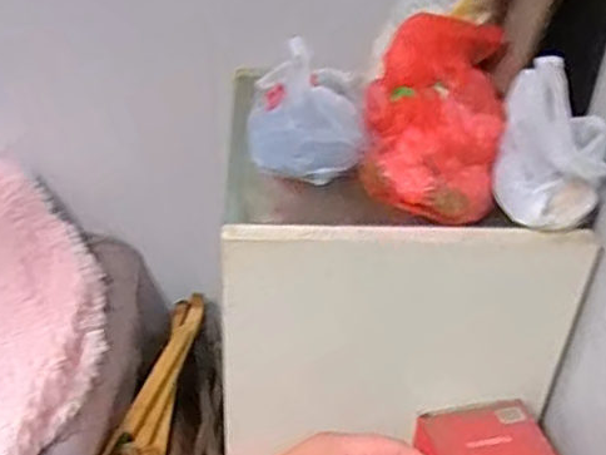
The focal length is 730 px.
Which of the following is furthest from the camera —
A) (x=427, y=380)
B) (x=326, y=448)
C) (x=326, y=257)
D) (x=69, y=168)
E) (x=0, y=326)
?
(x=69, y=168)

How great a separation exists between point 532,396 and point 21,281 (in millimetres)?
1053

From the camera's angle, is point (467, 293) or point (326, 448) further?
point (467, 293)

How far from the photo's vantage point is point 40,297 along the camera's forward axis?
148.9cm

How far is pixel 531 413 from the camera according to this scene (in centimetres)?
112.8

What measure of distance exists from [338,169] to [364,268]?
158mm

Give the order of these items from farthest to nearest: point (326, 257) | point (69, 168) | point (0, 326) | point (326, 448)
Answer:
point (69, 168) → point (0, 326) → point (326, 257) → point (326, 448)

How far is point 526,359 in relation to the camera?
1.092 meters

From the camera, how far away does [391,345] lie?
1106 mm

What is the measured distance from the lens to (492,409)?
3.654 feet

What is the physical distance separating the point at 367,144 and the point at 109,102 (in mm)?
594

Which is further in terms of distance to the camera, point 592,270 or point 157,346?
point 157,346

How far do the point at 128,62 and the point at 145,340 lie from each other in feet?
2.218

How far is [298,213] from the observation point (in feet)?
3.655

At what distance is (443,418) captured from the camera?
3.599 ft

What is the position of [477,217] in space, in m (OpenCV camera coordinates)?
(0.234, -0.012, 1.000)

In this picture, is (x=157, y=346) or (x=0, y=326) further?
(x=157, y=346)

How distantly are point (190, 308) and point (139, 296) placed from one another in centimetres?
13.7

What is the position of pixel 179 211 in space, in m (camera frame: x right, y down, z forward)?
(-0.293, -0.038, 1.714)

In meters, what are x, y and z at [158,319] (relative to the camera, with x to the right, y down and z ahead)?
(-0.355, 0.225, 1.752)

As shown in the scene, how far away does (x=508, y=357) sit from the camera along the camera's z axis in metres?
1.091

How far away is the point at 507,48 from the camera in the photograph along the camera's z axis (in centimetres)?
117.5

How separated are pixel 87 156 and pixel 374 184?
2.636 ft
